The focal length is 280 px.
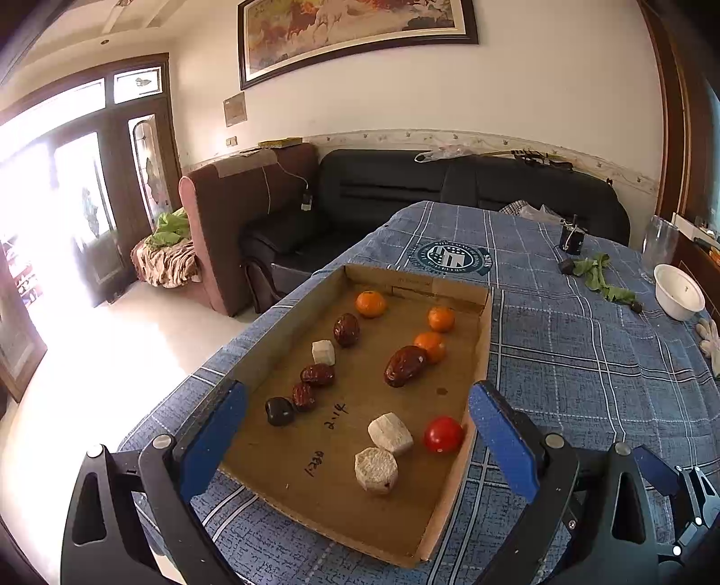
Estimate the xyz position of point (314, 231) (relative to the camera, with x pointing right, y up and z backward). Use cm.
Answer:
(-25.0, 40.3, -153.7)

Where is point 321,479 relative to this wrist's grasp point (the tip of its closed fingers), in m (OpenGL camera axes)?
(-0.027, -0.098, -0.046)

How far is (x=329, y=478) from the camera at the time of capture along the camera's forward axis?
0.177 m

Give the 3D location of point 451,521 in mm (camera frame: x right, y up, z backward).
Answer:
(66, -155, -142)

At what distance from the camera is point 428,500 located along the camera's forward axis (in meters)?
0.157

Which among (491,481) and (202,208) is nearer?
(491,481)

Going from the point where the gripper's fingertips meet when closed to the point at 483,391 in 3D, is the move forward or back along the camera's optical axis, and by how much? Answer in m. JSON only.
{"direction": "back", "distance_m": 0.036}

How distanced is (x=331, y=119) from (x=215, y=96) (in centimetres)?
143.7

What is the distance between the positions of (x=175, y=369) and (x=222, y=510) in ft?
4.878

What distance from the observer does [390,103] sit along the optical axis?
1382 mm

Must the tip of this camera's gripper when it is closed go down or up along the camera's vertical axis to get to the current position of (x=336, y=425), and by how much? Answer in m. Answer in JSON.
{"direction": "down", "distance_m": 0.069}

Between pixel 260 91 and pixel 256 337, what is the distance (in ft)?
7.673

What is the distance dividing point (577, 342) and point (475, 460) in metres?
0.219

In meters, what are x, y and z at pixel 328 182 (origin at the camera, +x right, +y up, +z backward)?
(-0.185, 0.745, -1.596)

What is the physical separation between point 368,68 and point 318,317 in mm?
1779

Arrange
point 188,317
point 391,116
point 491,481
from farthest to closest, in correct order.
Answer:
point 188,317 > point 391,116 > point 491,481

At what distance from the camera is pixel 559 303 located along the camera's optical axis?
0.333 metres

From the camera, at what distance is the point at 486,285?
0.391 meters

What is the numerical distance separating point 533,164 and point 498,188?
0.267 metres

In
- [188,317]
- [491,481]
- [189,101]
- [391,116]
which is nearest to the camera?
[491,481]

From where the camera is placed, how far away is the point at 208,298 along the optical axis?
1.611 m

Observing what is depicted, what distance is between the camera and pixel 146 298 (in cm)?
193.2

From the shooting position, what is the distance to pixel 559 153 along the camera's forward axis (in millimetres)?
1060

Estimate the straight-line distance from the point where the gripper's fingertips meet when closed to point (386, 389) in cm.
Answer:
12.8

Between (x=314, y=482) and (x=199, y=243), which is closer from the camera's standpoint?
(x=314, y=482)

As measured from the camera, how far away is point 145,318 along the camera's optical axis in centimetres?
168.6

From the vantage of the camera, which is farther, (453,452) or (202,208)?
(202,208)
